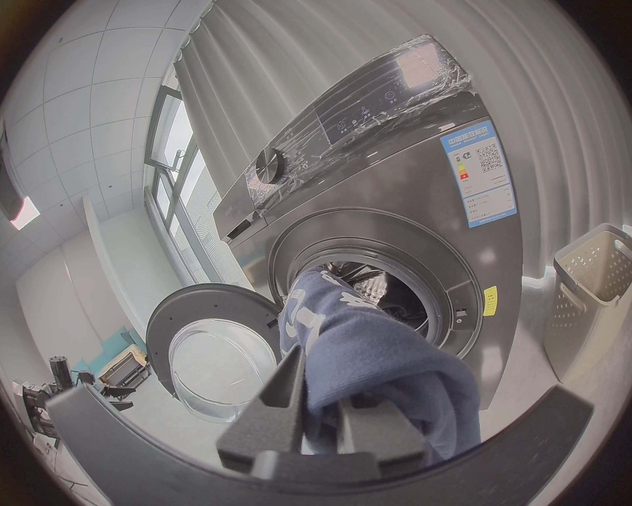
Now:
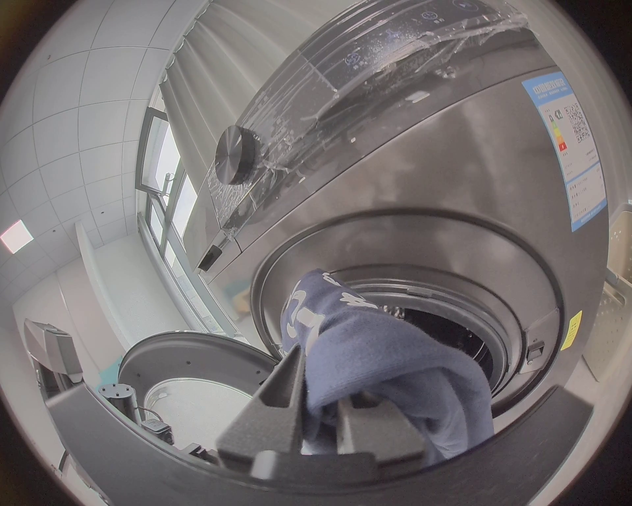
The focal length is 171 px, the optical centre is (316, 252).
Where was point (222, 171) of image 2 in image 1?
[261, 175]
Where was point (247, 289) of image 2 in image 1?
[266, 251]
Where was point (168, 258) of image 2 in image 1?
[173, 232]
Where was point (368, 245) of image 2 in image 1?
[343, 226]
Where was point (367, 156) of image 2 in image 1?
[344, 180]
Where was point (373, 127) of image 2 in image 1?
[348, 166]
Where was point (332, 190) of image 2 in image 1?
[326, 195]
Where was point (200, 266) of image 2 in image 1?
[229, 235]
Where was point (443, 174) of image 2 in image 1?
[381, 192]
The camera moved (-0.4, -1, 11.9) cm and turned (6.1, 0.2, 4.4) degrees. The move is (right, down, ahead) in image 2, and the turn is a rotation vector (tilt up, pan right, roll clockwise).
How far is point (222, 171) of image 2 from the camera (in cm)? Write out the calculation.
In image 1: (261, 175)
Lens distortion: too large to triangulate
Estimated depth ≈ 14.9 cm
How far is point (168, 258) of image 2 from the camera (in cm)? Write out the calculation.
In image 1: (173, 232)
Lens distortion: too large to triangulate
Estimated depth ≈ 267.0 cm
